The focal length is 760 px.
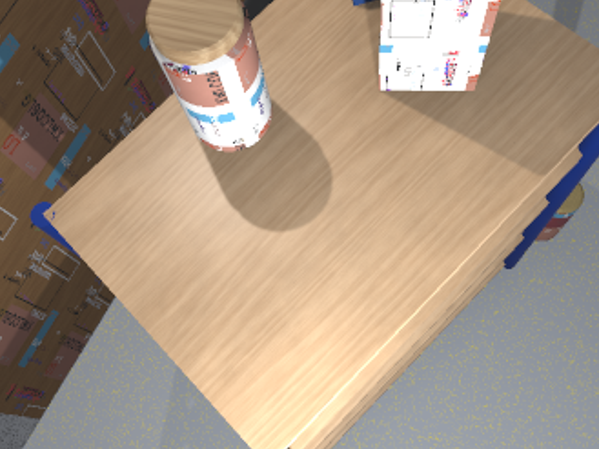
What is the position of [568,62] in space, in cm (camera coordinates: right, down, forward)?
(19.6, -11.9, 57.0)

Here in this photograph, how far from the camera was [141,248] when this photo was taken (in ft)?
1.82

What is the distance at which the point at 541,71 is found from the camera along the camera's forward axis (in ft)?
1.87

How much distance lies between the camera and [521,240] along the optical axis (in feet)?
3.11

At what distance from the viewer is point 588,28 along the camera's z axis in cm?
117.6

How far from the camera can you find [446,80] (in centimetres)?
55.5

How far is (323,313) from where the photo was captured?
53.1 cm

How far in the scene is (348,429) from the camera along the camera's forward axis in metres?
1.03

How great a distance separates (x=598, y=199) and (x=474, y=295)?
0.739 ft

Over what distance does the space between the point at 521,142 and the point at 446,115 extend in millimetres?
55

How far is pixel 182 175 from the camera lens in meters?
0.57

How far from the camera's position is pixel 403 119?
0.57 metres

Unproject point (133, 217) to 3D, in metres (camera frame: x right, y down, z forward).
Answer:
(-0.124, -0.005, 0.561)

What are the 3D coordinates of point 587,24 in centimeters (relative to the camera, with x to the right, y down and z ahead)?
(43.3, -30.4, 117.8)
